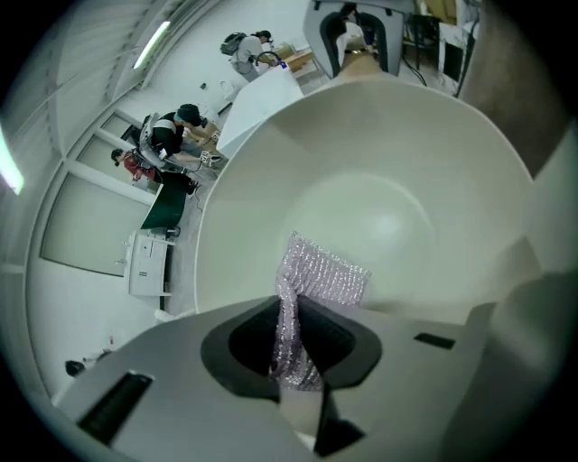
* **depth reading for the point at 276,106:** 2ft
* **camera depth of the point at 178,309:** 5ft
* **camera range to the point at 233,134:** 3ft
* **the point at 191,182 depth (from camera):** 8ft
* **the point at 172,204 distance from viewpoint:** 7ft
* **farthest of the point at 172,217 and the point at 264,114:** the point at 172,217
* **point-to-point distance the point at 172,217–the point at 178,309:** 5ft
